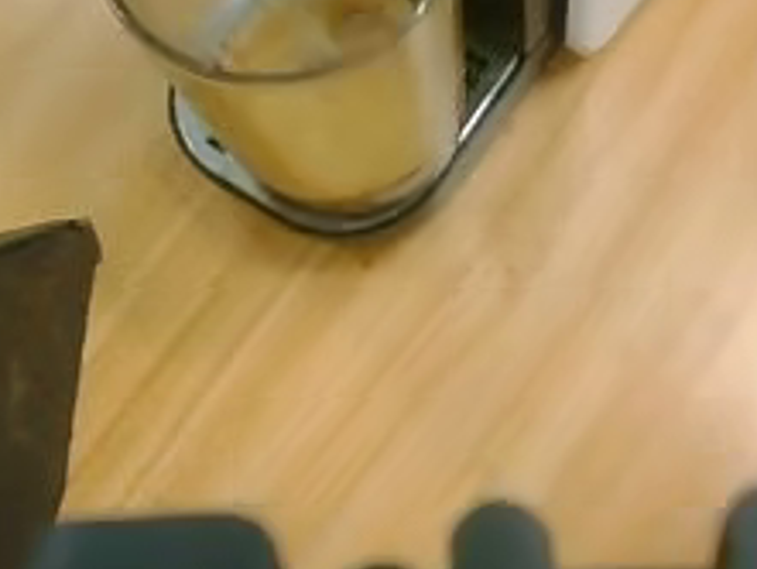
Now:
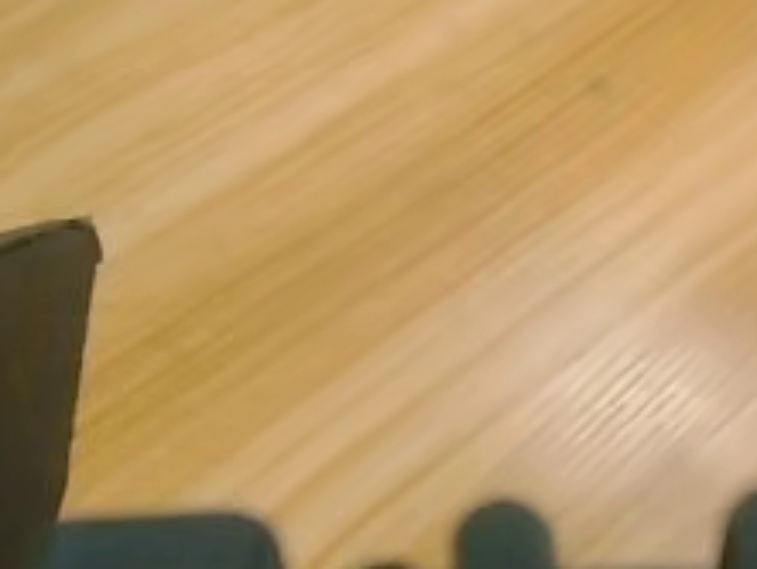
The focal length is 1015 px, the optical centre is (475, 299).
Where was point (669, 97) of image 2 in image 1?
out of view
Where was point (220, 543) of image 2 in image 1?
on the gripper
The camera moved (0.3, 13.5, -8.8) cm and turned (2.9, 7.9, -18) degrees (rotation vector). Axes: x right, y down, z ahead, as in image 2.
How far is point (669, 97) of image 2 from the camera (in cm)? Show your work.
In image 1: out of view, so can't triangulate
Depth by eye ~ 38.8 cm
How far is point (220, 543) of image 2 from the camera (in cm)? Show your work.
In image 1: it moves with the camera, so can't triangulate
Depth by eye ~ 5.8 cm
